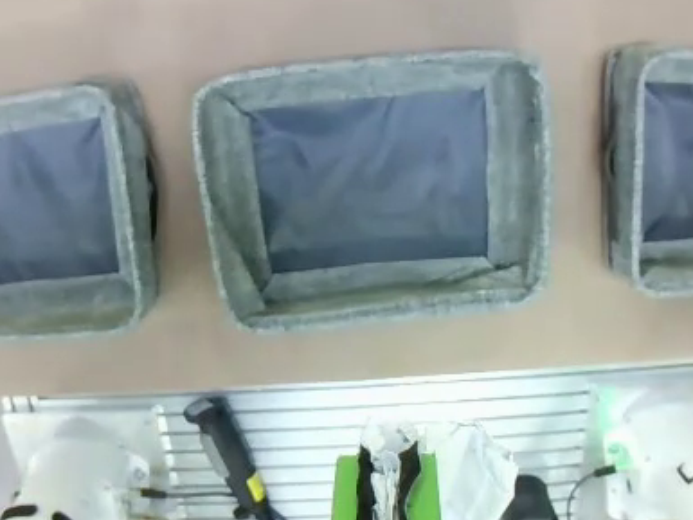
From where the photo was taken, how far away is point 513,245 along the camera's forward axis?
23.76 inches

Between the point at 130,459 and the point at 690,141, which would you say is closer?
the point at 690,141

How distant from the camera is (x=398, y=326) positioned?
649mm

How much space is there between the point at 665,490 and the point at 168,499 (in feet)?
2.200

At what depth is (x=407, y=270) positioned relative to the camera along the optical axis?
626 mm

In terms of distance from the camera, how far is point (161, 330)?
25.57 inches

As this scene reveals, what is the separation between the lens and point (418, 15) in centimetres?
56.1

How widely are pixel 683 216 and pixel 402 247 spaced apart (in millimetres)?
292

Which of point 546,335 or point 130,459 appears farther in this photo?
point 130,459

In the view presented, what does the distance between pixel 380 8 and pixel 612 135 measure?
0.238 metres

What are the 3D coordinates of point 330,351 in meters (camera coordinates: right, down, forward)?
(-0.016, 0.093, 0.658)

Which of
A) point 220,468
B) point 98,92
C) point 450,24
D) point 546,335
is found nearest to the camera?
point 98,92

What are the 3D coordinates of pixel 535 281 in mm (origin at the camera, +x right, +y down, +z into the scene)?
(167, 17, 562)

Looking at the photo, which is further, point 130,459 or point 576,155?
point 130,459

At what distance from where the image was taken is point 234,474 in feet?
2.717

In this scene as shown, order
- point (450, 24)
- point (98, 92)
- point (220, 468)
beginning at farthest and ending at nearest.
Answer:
point (220, 468) > point (450, 24) > point (98, 92)

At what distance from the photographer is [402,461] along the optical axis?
0.141 meters

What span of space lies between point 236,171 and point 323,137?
0.276ft

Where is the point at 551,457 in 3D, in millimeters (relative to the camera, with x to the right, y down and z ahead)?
(292, 276, 864)

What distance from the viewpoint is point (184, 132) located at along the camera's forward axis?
0.591 meters

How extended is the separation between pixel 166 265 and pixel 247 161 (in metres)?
0.135

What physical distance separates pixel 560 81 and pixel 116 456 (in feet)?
2.323

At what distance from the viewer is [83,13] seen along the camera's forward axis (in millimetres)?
556
